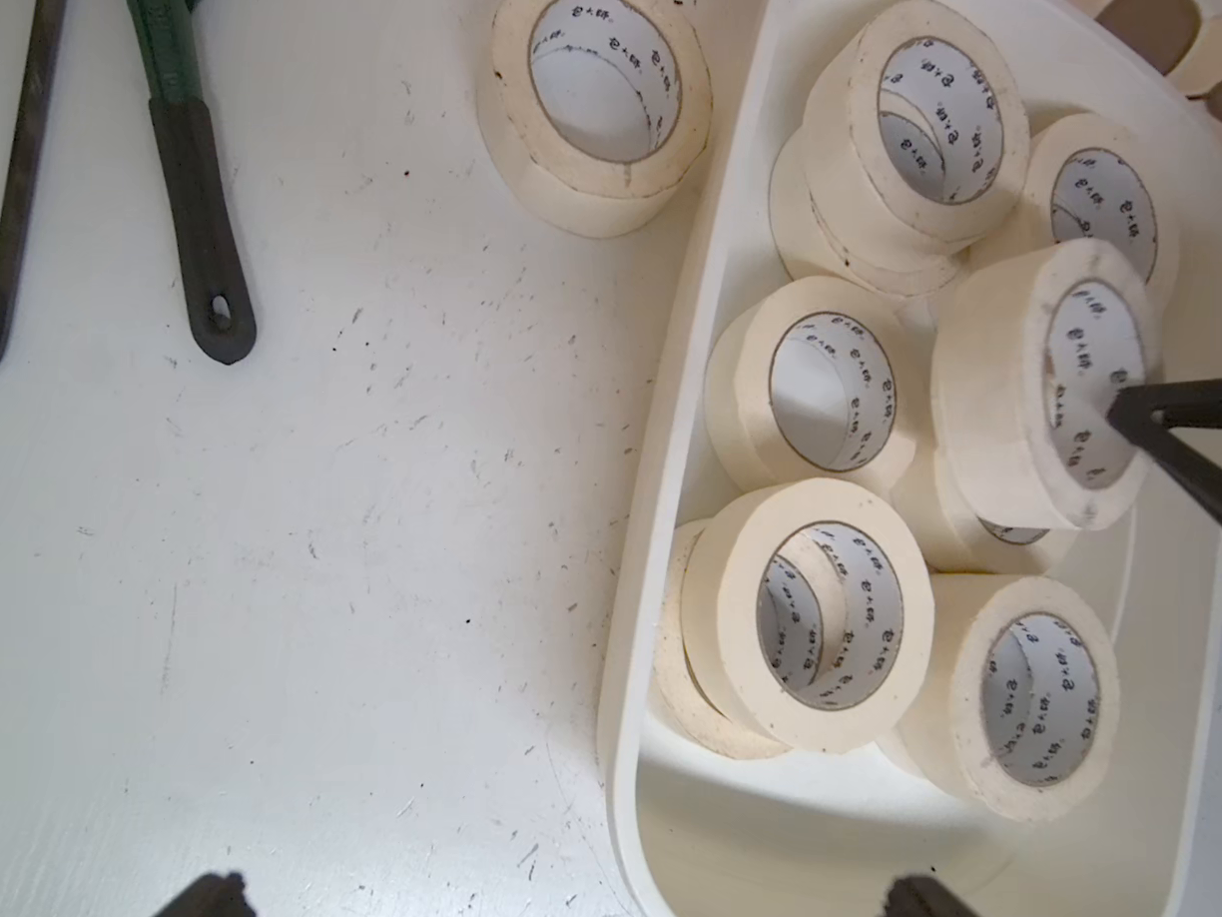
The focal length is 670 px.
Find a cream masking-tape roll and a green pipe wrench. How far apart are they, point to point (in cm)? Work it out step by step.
Cream masking-tape roll: pixel (594, 86), depth ~ 36.4 cm
Green pipe wrench: pixel (182, 123), depth ~ 28.9 cm
Difference across the image ~ 19.1 cm
Depth difference = 36.4 - 28.9 = 7.5 cm
Distance = sqrt(difference across the image**2 + depth difference**2) = sqrt(19.1**2 + 7.5**2) = 20.5 cm
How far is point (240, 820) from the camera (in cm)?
29.5
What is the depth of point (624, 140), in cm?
36.7
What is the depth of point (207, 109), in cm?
29.7
